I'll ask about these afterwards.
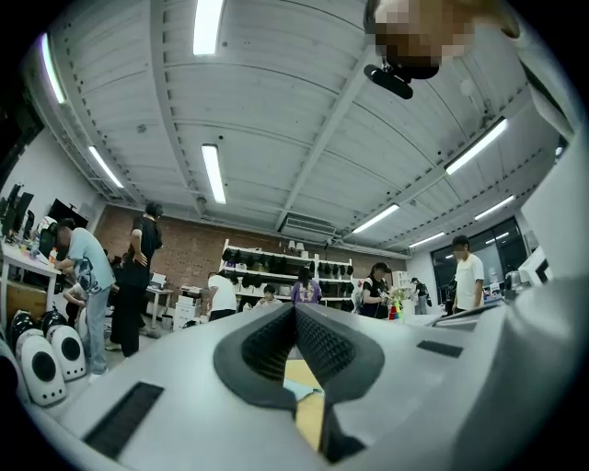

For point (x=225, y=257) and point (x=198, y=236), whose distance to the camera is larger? Point (x=198, y=236).
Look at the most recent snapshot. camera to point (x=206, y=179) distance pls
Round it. 8 feet.
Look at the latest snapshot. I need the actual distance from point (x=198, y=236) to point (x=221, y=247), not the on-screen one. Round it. 2 feet.
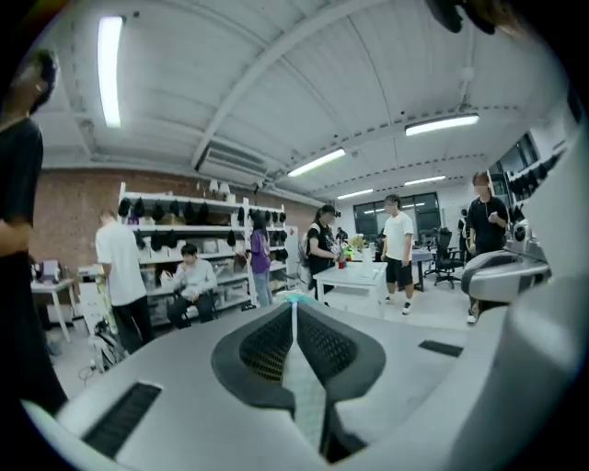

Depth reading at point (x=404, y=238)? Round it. 5 feet.
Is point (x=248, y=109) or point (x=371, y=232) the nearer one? Point (x=248, y=109).
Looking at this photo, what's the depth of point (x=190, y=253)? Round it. 5 feet.
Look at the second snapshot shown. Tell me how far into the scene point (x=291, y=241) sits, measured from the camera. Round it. 11 feet.
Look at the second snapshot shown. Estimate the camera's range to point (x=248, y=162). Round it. 8 feet.
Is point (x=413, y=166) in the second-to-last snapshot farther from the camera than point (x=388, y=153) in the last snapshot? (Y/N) N.
